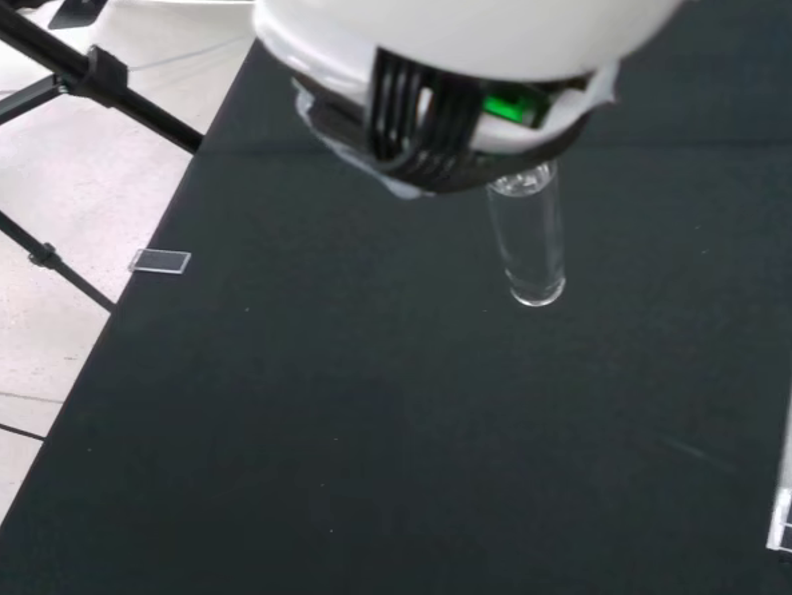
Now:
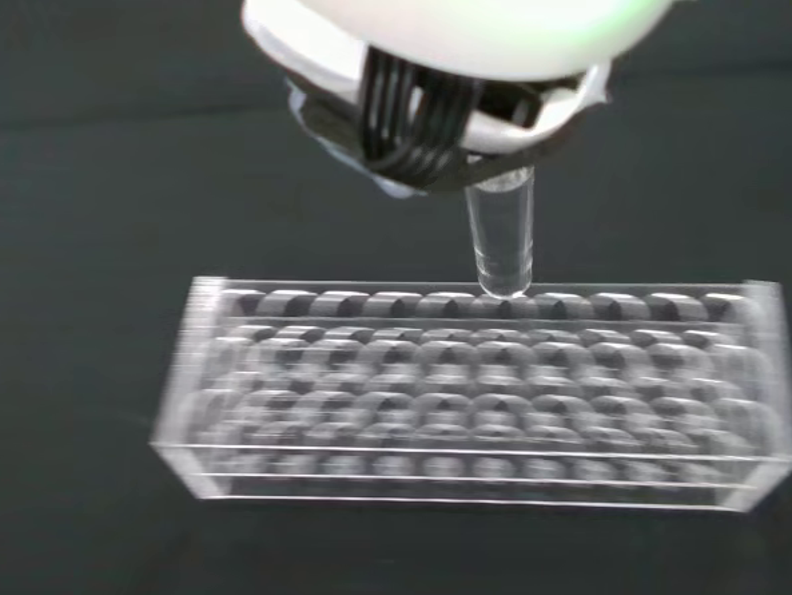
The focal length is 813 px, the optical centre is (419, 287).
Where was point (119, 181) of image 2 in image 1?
[653, 207]
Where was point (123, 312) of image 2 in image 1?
[661, 337]
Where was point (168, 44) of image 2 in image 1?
[700, 75]
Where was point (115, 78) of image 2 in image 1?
[646, 106]
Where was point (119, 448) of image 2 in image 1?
[663, 473]
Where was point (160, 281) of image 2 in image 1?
[699, 312]
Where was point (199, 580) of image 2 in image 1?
out of view
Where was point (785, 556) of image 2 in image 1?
out of view
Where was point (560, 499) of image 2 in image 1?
out of view
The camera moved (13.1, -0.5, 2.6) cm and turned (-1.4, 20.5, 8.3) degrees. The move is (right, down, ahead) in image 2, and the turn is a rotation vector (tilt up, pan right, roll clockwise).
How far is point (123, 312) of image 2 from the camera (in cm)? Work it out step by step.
In image 1: (661, 337)
Lens distortion: small
Corrected for the turn = (661, 337) rotated by (1.4, -20.5, -8.3) degrees = (367, 302)
Parallax in x = 367 − 123 = 244 px
Pixels from centre = 367 − 419 = -52 px
Depth = (focal length × move right − pixels from centre × move ahead) / parallax = (813 × 13.1 − (-52) × 2.6) / 244 = (10650.3 − (-135.2)) / 244 = 10785.5 / 244 = 44.2 cm
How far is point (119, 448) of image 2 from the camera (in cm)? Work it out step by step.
In image 1: (663, 473)
Lens distortion: small
Corrected for the turn = (663, 473) rotated by (1.4, -20.5, -8.3) degrees = (387, 430)
Parallax in x = 387 − 119 = 268 px
Pixels from centre = 387 − 419 = -32 px
Depth = (focal length × move right − pixels from centre × move ahead) / parallax = (813 × 13.1 − (-32) × 2.6) / 268 = (10650.3 − (-83.2)) / 268 = 10733.5 / 268 = 40.1 cm
